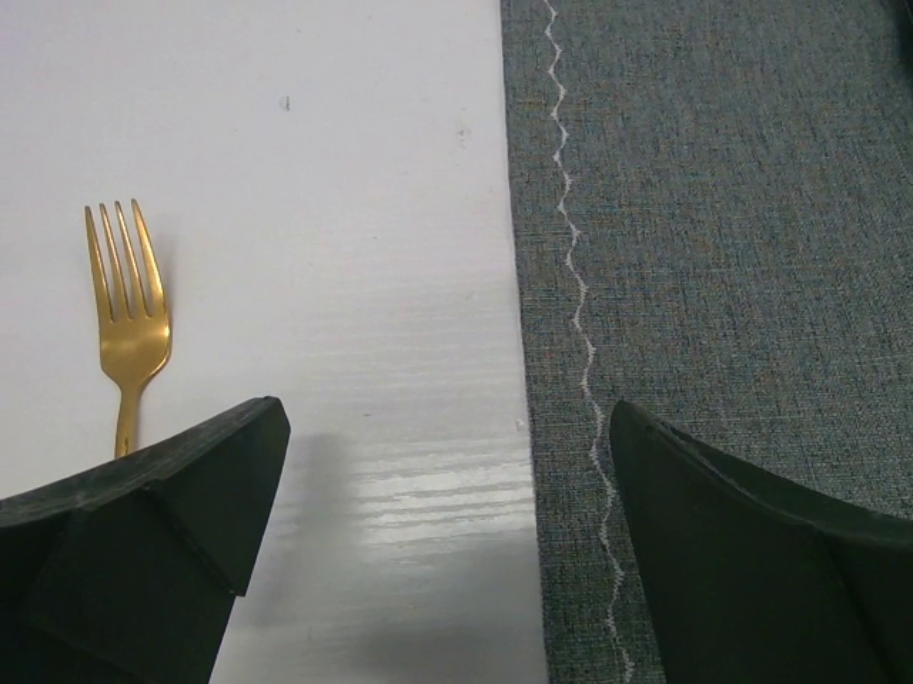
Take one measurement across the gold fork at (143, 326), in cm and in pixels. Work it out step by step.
True size ~ 2.4 cm
Edge pixels: (99, 331), (169, 324)
Size in pixels = sqrt((169 - 99)**2 + (331 - 324)**2) = 70 px
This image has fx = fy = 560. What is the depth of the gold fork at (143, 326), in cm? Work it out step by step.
Distance = focal length * true size / size in pixels = 560 * 2.4 / 70 = 19.2 cm
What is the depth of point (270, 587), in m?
0.163
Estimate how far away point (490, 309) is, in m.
0.193
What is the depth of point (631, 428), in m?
0.134
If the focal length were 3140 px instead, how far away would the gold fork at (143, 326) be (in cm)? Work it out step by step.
Distance = focal length * true size / size in pixels = 3140 * 2.4 / 70 = 107.7 cm
